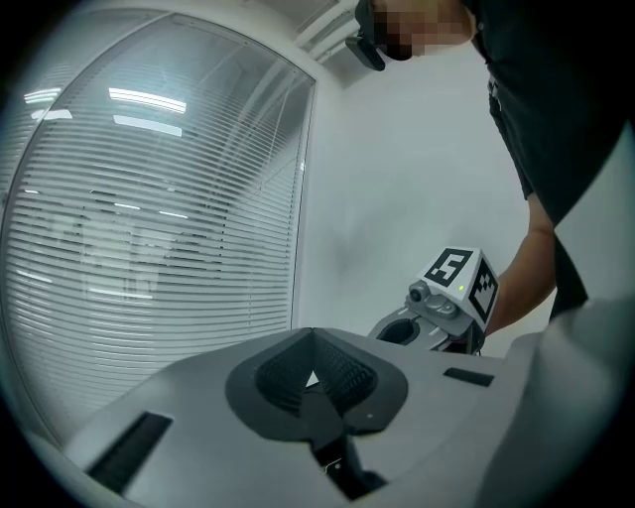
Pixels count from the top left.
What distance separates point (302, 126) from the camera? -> 636 mm
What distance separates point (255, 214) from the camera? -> 488 mm
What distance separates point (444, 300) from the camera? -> 135 mm
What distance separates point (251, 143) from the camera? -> 467 mm
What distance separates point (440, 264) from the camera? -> 164 mm
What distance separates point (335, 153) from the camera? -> 614 mm
